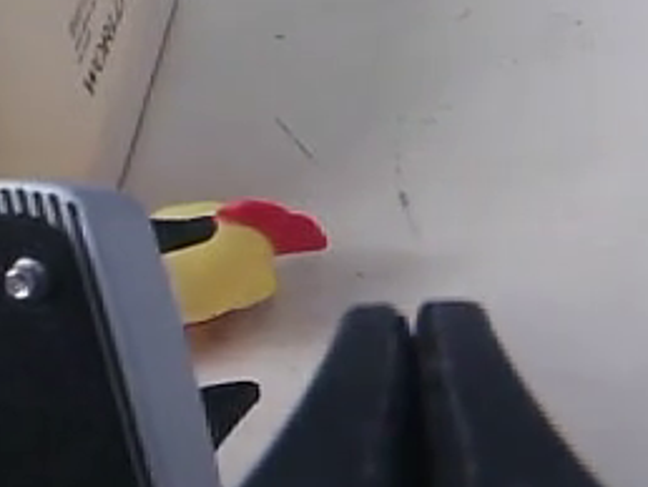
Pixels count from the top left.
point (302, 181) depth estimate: 47.5 centimetres
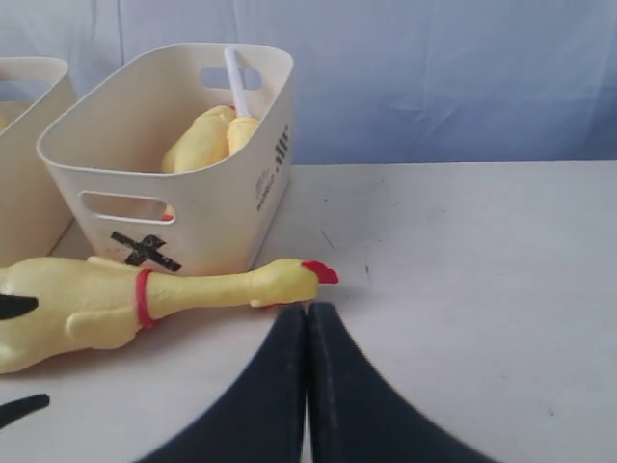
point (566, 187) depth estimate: 53.5 centimetres
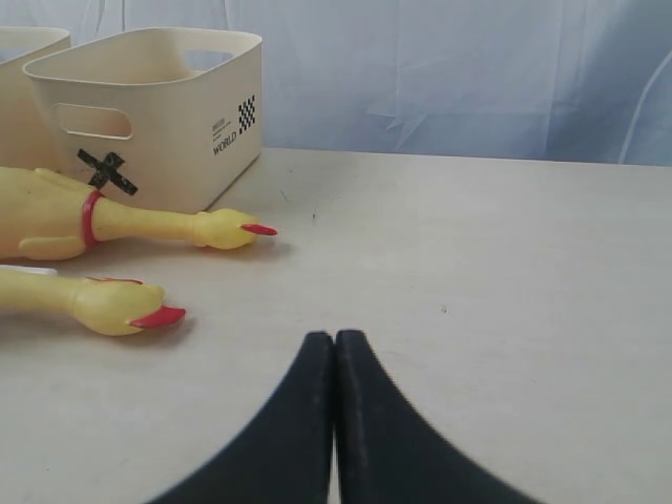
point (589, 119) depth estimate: 74.8 centimetres
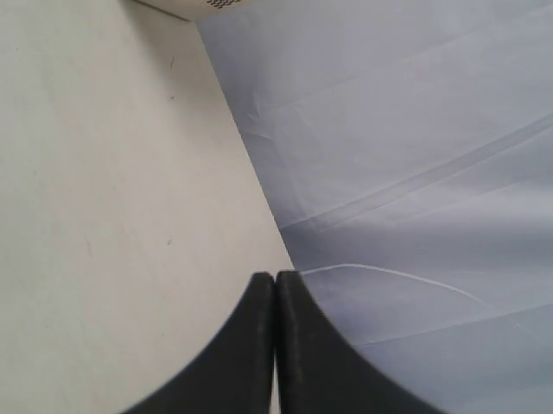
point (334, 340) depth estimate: 8.1 centimetres
